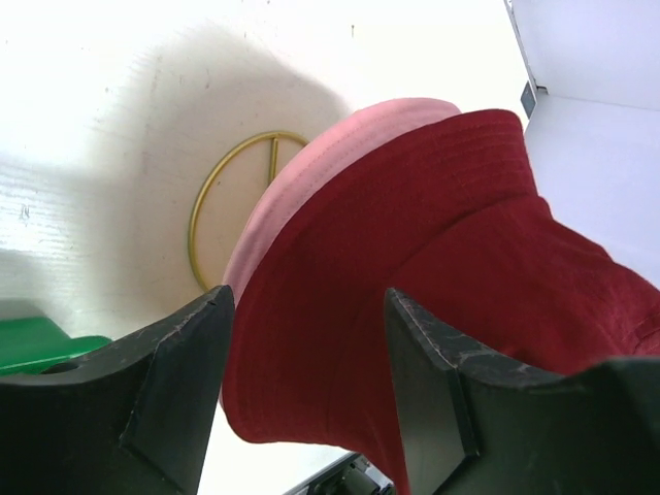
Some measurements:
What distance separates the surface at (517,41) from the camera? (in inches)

23.0 in.

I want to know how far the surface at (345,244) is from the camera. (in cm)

17.8 cm or so.

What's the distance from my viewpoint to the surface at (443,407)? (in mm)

It's 73 mm away.

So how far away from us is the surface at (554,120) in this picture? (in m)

The camera is 0.814 m from the surface at (554,120).

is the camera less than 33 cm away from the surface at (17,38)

yes

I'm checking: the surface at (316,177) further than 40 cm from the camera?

no

